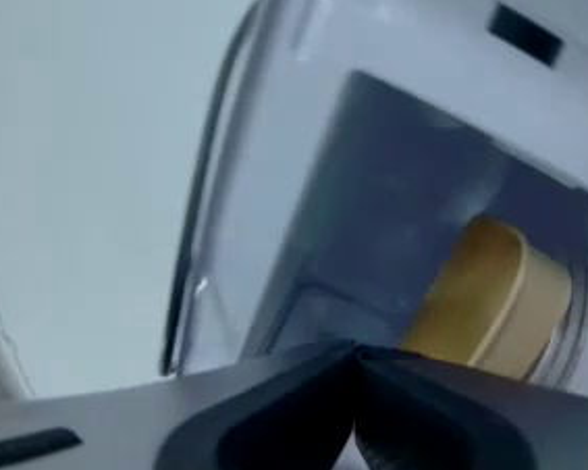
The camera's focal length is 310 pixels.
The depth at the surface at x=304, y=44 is 9.4 centimetres.
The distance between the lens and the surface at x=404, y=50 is 8.6 centimetres.
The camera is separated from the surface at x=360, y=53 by 9.1 centimetres.
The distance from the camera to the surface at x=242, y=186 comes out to 12.4 centimetres.
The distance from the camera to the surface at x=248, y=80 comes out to 10.1 centimetres.
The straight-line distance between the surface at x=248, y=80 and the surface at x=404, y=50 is 5.4 centimetres.
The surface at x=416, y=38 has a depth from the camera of 8.3 centimetres.
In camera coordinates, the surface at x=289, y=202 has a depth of 12.4 centimetres.
